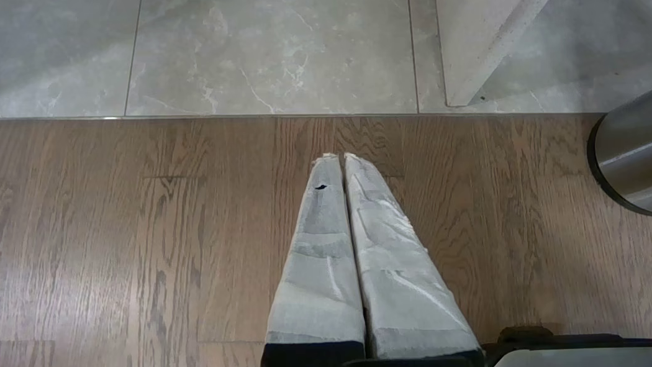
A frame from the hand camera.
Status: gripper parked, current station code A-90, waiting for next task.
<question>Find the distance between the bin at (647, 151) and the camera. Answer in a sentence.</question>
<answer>It's 728 mm away.</answer>
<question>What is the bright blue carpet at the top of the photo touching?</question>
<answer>There is no blue carpet there; the top of the photo shows grey marbled tiles, which meet the wood-look floor.</answer>
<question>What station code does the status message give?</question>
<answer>A-90</answer>
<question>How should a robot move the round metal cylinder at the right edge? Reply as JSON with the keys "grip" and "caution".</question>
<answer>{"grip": "hold it firmly by the rim or around the sides", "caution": "keep it upright and move it slowly, as it may have something inside"}</answer>
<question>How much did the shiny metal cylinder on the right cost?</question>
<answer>Can't tell from the photo.</answer>
